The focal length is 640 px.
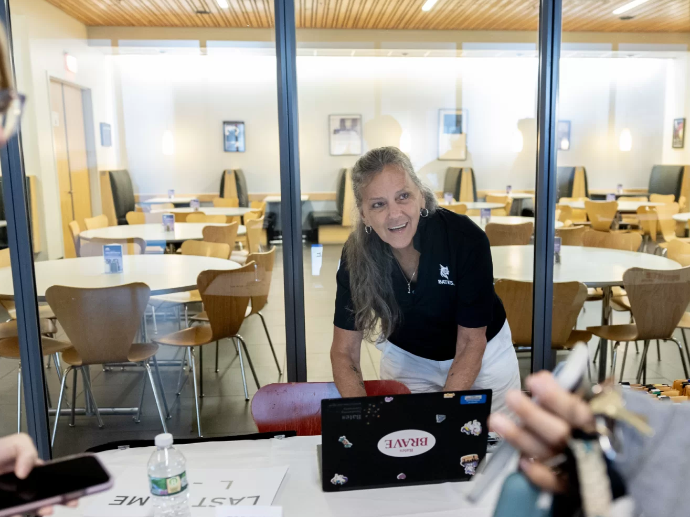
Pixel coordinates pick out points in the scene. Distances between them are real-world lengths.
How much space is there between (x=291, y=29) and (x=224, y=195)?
1102 mm

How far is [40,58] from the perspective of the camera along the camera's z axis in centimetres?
349

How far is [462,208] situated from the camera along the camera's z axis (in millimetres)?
4011

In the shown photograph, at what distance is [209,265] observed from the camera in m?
3.67

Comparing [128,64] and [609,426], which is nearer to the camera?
[609,426]

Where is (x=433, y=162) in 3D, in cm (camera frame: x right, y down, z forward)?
(53, -57, 384)

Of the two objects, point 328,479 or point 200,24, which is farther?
point 200,24

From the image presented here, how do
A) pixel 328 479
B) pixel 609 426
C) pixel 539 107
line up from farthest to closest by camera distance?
1. pixel 539 107
2. pixel 328 479
3. pixel 609 426

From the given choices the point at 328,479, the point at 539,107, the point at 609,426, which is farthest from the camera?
the point at 539,107

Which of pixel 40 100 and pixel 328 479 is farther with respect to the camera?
pixel 40 100

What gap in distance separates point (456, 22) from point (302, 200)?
1470 mm

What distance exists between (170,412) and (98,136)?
5.23 ft

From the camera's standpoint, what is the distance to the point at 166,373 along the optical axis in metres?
3.77

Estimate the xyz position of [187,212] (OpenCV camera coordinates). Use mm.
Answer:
(-905, -262, 3753)

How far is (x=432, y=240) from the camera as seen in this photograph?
2395 mm

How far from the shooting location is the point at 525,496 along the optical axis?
685mm

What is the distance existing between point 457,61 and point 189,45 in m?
1.50

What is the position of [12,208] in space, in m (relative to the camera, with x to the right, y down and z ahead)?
(-1.49, -0.22, 2.97)

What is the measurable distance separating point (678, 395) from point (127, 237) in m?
2.87

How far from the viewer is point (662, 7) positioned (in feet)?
13.2

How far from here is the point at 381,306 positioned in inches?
94.2

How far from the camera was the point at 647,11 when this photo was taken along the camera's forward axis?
4033 mm

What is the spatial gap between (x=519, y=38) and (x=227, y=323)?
2.24m
